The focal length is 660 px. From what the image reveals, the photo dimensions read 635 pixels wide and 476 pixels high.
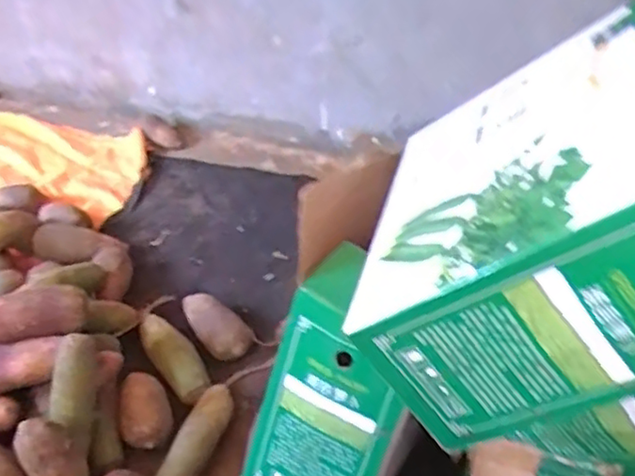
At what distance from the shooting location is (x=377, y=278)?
0.532 m

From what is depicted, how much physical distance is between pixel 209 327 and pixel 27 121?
80.3 centimetres

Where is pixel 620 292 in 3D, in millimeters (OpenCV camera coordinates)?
(186, 33, 404)

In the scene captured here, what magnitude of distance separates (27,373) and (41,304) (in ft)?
0.300

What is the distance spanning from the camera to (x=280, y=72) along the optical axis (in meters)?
1.409

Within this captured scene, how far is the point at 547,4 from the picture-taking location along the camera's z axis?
1.132 meters

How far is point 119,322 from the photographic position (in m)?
1.018

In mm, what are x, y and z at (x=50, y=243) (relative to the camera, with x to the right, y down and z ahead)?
(-475, 9, 1186)

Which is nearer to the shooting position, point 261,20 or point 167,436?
point 167,436

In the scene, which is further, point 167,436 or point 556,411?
point 167,436

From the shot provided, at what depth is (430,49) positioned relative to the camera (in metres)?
1.258

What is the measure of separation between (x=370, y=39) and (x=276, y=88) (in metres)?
0.256

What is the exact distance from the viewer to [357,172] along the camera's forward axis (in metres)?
0.759

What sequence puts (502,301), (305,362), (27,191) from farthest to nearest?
(27,191) → (305,362) → (502,301)

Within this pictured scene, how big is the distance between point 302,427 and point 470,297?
30.1cm

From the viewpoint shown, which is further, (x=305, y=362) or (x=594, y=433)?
(x=305, y=362)

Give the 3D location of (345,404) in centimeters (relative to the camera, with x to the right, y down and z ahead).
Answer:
(2.7, 16.1, 64.1)

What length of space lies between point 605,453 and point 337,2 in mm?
955

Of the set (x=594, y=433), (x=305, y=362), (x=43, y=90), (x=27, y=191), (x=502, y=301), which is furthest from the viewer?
(x=43, y=90)

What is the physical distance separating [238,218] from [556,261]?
956mm

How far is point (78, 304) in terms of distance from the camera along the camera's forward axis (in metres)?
0.891

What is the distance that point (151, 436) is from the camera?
2.970 ft

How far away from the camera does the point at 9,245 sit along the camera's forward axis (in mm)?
1149
